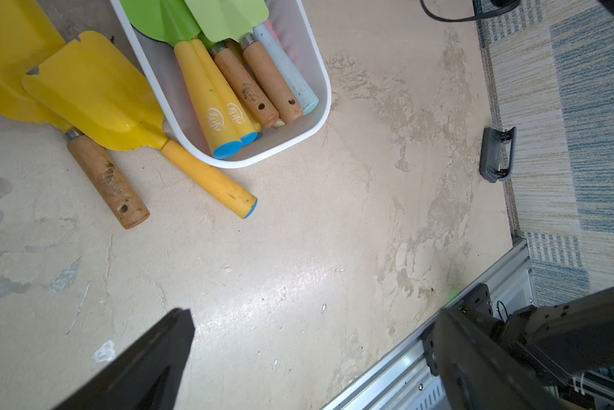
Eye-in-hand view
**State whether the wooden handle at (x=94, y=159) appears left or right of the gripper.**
Left

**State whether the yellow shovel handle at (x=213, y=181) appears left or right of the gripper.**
Left

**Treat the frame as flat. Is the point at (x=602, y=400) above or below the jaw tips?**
Below

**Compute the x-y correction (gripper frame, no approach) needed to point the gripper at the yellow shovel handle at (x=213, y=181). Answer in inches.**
Left 3.9 in, down 1.2 in

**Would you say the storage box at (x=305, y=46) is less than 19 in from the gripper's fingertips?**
Yes

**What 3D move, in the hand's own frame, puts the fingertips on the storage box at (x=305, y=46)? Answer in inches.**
Left 0.4 in, up 3.1 in, forward 9.6 in

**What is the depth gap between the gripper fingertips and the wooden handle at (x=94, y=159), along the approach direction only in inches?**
Around 5.1 in

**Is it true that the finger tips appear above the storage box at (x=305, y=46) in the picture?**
No

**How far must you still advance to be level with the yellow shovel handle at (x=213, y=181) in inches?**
Around 6.3 in

